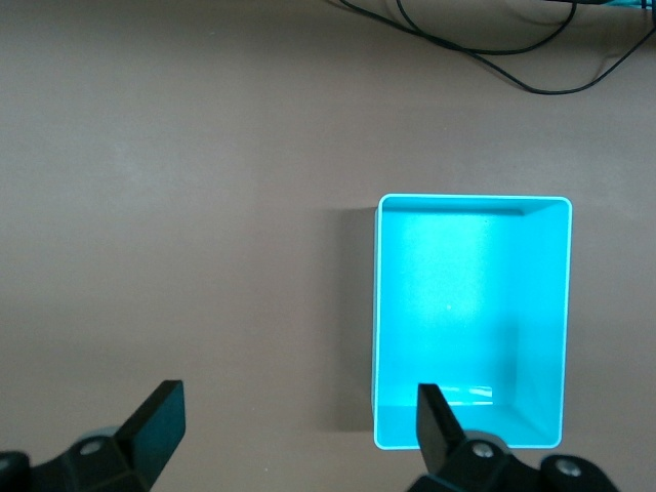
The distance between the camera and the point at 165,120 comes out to 22.5 inches.
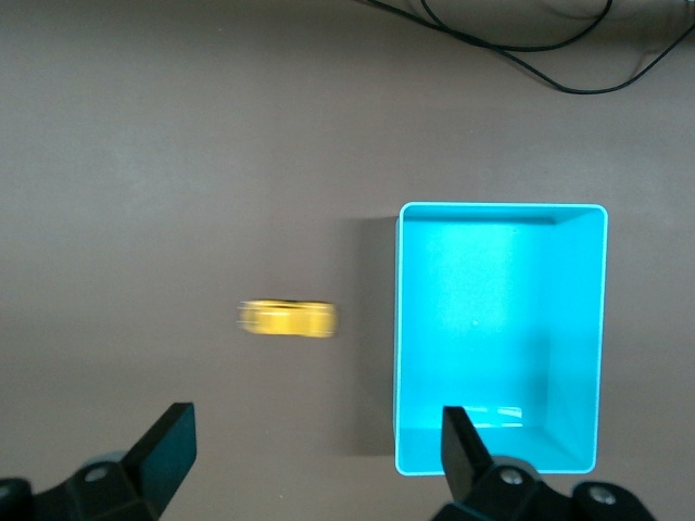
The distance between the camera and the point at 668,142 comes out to 22.9 inches.
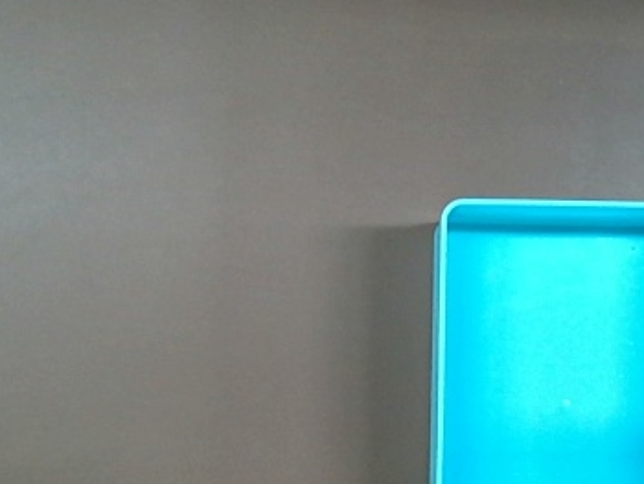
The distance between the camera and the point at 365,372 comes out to 22.7 inches.
